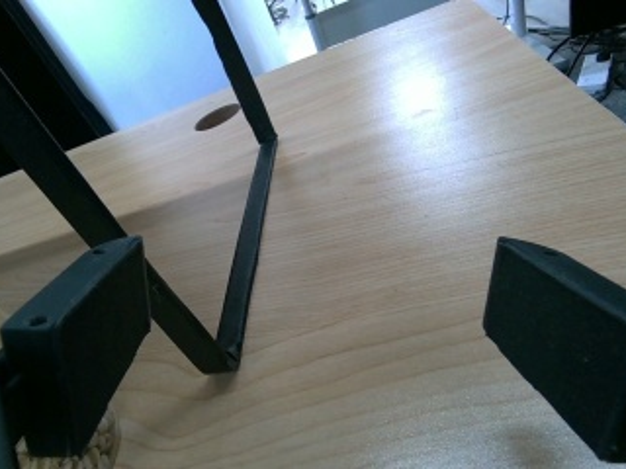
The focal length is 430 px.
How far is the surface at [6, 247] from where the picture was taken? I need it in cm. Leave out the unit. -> 34.8
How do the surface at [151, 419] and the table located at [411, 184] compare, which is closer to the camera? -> surface at [151, 419]
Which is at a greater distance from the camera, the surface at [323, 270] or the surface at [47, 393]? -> surface at [323, 270]
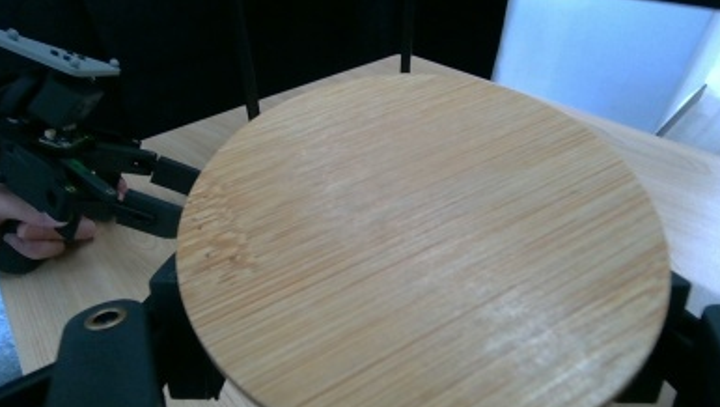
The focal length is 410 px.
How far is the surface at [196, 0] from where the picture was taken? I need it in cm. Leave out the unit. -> 111.5
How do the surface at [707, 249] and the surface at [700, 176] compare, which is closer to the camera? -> surface at [707, 249]
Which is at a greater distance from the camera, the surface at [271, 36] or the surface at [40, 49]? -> surface at [271, 36]
